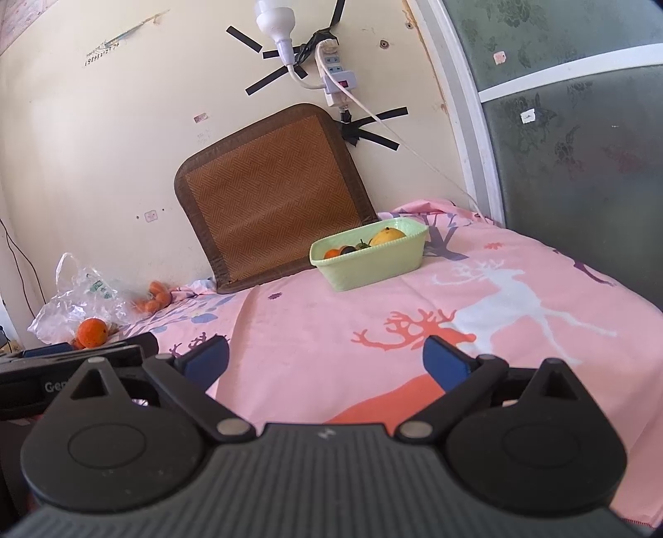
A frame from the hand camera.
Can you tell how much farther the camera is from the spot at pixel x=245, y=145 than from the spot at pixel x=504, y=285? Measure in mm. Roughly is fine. The front-to-back separation from the spot at pixel x=504, y=285 back to the spot at pixel x=245, y=145 is 318 mm.
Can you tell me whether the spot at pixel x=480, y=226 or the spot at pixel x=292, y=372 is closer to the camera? For the spot at pixel x=480, y=226 versus the spot at pixel x=292, y=372, closer to the camera is the spot at pixel x=292, y=372.
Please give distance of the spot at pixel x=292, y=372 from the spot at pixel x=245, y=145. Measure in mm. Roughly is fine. A string stretched from the spot at pixel x=292, y=372 to the spot at pixel x=245, y=145 would measure 517 mm.
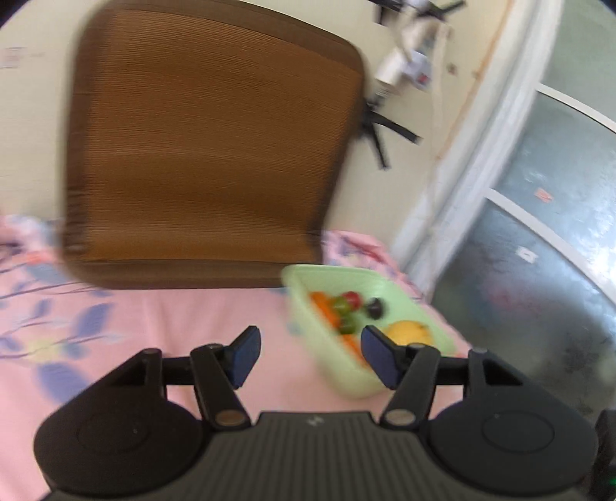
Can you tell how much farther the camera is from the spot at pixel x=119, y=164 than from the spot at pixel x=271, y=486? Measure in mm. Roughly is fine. The front-to-back separation from the spot at pixel x=271, y=486 back to the spot at pixel x=119, y=164 is 214 mm.
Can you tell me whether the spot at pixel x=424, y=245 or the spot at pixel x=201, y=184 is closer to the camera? For the spot at pixel x=424, y=245 versus the spot at pixel x=201, y=184, closer to the camera is the spot at pixel x=201, y=184.
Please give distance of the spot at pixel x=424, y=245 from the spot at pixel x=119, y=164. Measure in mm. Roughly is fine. A string stretched from the spot at pixel x=424, y=245 to the spot at pixel x=119, y=164 would measure 600 mm.
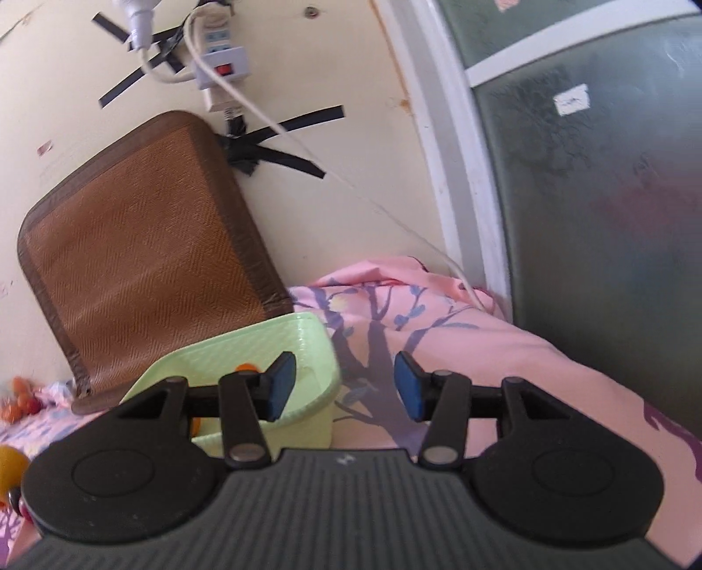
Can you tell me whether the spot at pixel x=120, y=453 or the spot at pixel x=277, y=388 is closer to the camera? For the spot at pixel x=120, y=453 versus the spot at pixel x=277, y=388, closer to the camera is the spot at pixel x=120, y=453.
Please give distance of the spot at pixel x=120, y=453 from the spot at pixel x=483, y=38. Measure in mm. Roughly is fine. A string stretched from the spot at pixel x=120, y=453 to the spot at pixel x=483, y=38 would measure 405 mm.
